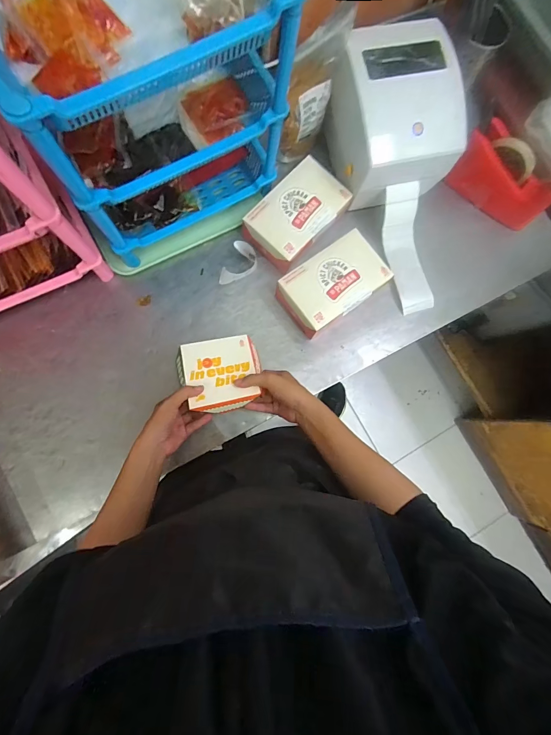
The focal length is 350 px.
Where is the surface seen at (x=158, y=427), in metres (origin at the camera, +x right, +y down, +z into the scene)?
(-0.163, 0.084, 0.483)

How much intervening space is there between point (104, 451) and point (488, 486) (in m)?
1.45

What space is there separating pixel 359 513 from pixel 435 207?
665mm

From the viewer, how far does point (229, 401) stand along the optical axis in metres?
0.52

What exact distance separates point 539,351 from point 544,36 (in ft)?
3.91

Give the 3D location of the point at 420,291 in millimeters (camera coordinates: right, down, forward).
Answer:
(278, -145, 661)

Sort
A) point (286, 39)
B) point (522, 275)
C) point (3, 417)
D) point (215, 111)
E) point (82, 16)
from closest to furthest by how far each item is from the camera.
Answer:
1. point (82, 16)
2. point (286, 39)
3. point (215, 111)
4. point (3, 417)
5. point (522, 275)

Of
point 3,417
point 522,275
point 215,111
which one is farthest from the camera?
point 522,275

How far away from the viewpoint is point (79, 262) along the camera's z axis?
1.793ft

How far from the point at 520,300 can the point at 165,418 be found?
1.14 m

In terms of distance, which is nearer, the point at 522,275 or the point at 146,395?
the point at 146,395

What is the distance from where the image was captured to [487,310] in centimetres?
117.6

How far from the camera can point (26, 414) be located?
57.7 cm

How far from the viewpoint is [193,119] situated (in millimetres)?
498

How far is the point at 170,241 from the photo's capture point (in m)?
0.62

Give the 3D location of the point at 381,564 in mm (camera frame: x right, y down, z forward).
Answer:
(61, 113, 199)

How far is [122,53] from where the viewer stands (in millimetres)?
351

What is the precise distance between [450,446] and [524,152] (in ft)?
3.63

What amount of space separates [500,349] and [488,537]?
755 millimetres

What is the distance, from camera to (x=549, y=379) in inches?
57.39

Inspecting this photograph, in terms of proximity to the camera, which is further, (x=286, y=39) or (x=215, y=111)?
(x=215, y=111)

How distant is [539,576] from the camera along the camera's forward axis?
138.4 cm

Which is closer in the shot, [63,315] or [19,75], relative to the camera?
[19,75]
